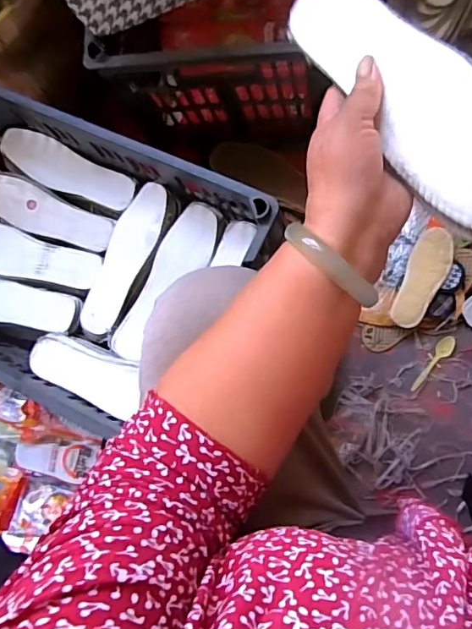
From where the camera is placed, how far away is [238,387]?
0.29 meters

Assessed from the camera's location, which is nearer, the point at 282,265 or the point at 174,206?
the point at 282,265

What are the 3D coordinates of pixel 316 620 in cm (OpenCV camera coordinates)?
(3.9, 14.6, 21.9)

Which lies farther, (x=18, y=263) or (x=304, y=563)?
(x=18, y=263)

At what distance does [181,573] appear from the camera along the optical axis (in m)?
0.24

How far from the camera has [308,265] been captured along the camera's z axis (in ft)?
0.96

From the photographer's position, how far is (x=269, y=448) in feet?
0.99

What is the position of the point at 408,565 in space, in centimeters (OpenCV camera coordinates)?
(10.0, 14.6, 26.4)

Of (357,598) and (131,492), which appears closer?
(357,598)

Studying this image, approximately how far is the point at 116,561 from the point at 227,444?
0.289ft

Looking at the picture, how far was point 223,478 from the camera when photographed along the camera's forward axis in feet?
0.98

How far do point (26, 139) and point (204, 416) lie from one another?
0.66 m

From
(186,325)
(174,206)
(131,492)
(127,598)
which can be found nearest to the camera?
(127,598)

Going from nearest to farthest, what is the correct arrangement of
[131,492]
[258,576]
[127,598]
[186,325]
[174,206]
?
[127,598] < [258,576] < [131,492] < [186,325] < [174,206]

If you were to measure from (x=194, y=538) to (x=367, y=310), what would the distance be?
0.60 meters

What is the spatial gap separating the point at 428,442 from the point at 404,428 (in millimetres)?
43

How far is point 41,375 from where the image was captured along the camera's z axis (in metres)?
0.68

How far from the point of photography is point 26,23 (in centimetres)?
74.6

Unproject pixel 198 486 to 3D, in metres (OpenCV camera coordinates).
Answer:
(-0.022, 0.105, 0.291)

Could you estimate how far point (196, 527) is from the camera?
0.906ft

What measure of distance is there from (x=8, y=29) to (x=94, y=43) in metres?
0.14

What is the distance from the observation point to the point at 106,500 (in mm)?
276

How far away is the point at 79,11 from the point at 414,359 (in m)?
0.67
